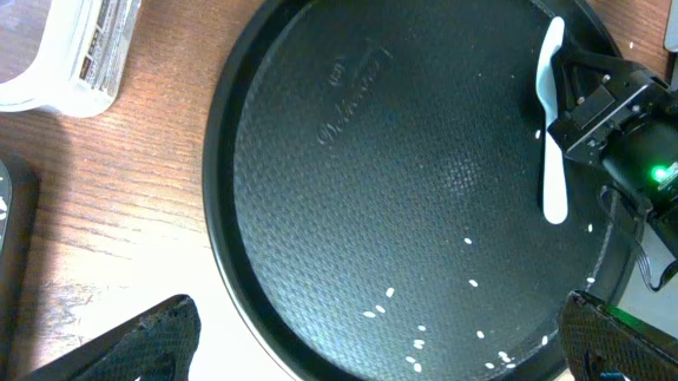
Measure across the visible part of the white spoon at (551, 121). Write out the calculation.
Actual span ≈ 16.6 cm
Edge pixels: (550, 25), (553, 223)
Span in pixels = √((553 − 550)² + (223 − 25)²) = 198 px
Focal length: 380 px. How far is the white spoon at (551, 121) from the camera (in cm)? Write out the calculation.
Distance from the camera = focal length × actual span ÷ span in pixels = 380 × 16.6 ÷ 198 = 31.9 cm
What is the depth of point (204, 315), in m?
0.236
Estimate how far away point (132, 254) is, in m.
0.224
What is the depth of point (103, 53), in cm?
17.7
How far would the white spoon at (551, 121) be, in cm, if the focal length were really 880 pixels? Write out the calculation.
Distance from the camera = focal length × actual span ÷ span in pixels = 880 × 16.6 ÷ 198 = 73.8 cm
